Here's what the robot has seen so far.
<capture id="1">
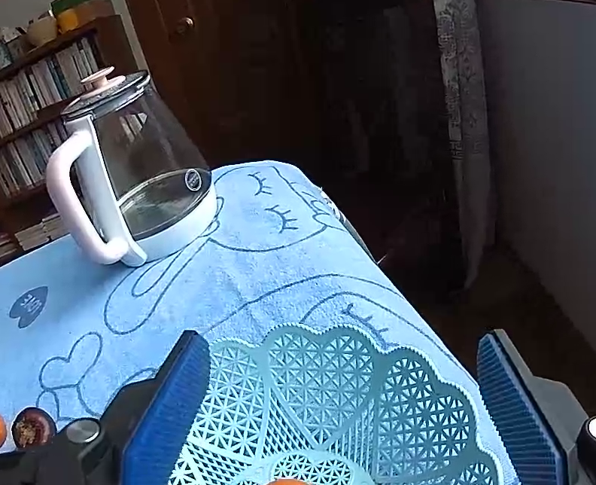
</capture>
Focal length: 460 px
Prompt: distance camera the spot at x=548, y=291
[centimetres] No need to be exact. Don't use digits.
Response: one hundred one centimetres

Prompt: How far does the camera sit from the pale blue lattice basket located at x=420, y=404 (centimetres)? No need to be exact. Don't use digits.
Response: twenty-three centimetres

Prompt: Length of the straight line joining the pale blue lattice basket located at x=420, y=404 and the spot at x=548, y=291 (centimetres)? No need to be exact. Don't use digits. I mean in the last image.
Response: ninety-six centimetres

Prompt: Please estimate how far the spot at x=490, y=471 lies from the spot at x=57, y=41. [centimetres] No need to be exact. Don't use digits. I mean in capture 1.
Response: one hundred eighty-seven centimetres

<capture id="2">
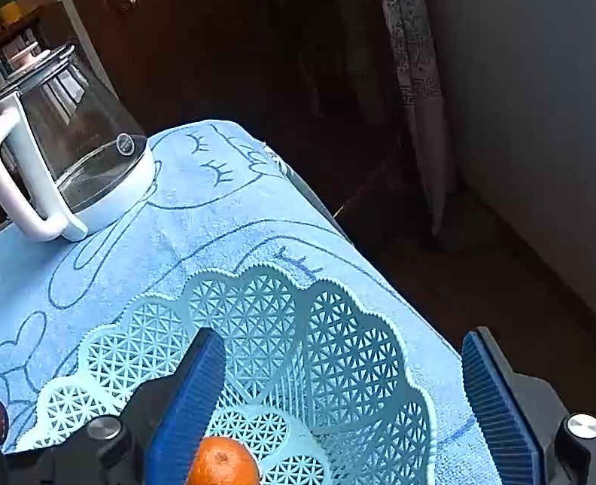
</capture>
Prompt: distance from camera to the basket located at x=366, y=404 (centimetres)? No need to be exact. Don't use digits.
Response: twenty centimetres

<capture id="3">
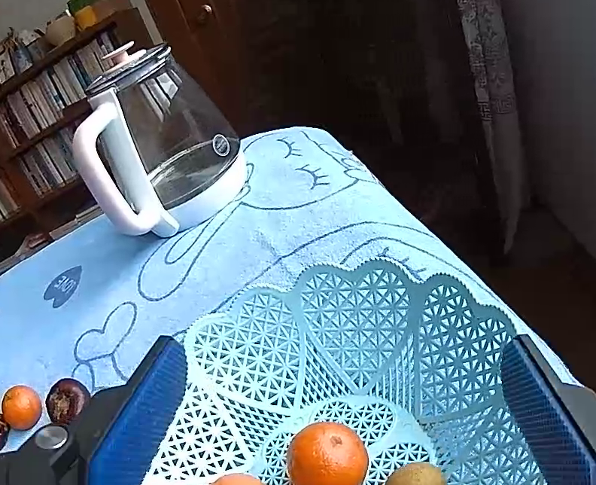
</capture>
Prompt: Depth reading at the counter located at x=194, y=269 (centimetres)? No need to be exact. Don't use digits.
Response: forty-two centimetres

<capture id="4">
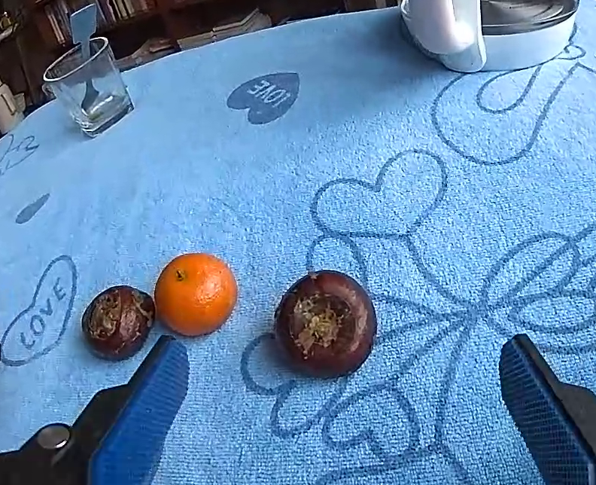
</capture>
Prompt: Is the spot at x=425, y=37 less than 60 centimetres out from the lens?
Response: yep

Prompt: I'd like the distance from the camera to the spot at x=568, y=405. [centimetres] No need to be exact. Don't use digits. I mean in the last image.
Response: eight centimetres

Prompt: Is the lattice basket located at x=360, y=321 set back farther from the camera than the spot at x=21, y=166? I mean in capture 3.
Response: nope

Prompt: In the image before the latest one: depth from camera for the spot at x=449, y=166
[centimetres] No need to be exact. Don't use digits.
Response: one hundred twenty-three centimetres

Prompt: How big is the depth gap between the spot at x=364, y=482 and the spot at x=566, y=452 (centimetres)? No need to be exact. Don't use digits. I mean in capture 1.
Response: seventeen centimetres

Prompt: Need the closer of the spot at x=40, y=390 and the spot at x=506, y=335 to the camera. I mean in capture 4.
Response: the spot at x=506, y=335

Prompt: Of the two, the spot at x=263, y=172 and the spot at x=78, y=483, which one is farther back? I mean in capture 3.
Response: the spot at x=263, y=172

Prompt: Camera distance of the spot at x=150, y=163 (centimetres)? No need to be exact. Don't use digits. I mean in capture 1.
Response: forty-seven centimetres

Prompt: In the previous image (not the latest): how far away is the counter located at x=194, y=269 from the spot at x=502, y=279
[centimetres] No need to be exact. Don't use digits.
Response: ninety-four centimetres

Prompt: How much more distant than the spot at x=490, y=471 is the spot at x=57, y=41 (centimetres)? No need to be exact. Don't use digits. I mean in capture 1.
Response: one hundred thirty-two centimetres

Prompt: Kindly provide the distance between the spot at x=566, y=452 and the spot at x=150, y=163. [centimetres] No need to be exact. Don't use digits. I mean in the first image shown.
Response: forty-seven centimetres

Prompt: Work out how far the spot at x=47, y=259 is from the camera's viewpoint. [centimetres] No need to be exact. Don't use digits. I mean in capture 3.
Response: sixty centimetres

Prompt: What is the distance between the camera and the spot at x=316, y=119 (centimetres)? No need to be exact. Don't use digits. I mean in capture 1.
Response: one hundred ninety-four centimetres

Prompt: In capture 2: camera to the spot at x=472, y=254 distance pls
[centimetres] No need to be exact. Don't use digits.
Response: one hundred thirteen centimetres

